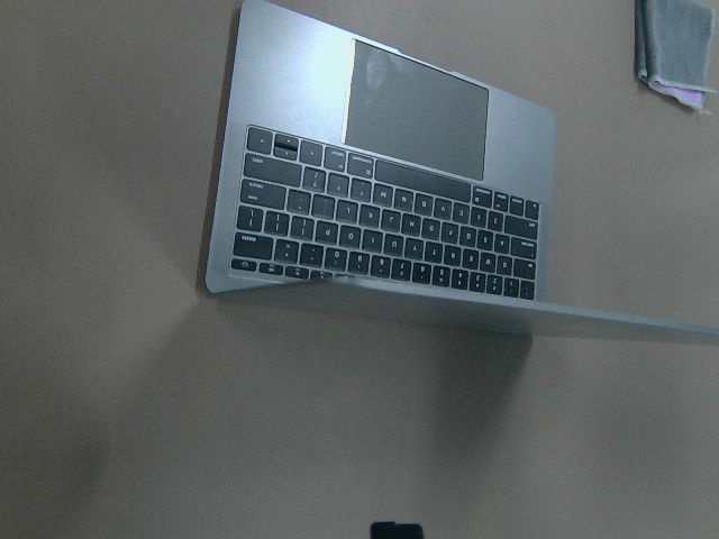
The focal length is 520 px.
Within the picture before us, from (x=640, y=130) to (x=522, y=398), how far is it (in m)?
0.330

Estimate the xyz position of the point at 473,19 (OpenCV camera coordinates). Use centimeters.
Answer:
(10.2, -22.8, 47.0)

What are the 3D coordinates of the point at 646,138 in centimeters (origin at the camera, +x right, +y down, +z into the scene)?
(31.7, -14.8, 57.6)

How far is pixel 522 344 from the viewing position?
0.476 metres

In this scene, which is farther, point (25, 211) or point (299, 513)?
point (299, 513)

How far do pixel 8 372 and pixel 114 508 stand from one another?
0.338 ft

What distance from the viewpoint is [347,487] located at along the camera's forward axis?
390 mm

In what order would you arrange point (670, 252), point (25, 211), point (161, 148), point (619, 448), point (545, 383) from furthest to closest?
point (670, 252) → point (619, 448) → point (545, 383) → point (161, 148) → point (25, 211)

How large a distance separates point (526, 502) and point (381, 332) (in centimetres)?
21.5

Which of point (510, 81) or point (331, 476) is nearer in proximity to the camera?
point (331, 476)

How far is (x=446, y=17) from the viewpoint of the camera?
456mm

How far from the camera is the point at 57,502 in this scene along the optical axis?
305mm

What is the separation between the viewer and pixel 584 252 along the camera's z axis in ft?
1.708

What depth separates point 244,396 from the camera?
35.8cm

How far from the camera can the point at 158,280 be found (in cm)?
33.7

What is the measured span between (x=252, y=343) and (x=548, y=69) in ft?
1.276

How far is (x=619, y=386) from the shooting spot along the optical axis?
53.3cm

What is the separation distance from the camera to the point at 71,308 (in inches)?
12.32

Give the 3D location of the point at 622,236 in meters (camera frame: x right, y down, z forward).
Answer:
(0.276, -0.038, 0.548)

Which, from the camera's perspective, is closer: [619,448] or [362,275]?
[362,275]

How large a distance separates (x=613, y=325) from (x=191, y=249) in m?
0.255

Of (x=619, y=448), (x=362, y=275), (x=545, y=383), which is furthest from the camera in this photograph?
(x=619, y=448)

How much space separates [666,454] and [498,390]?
25.0cm
